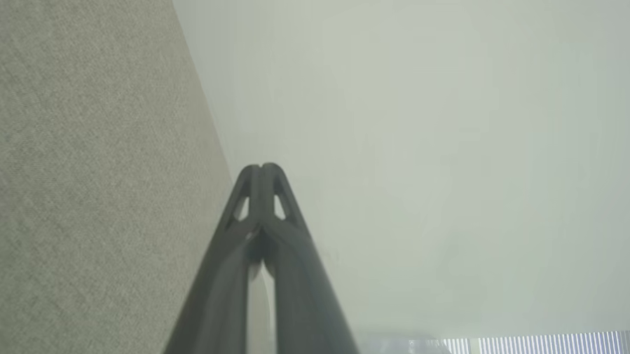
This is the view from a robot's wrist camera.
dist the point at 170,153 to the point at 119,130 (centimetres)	6.5
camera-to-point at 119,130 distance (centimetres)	20.7
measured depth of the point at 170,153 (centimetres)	27.1
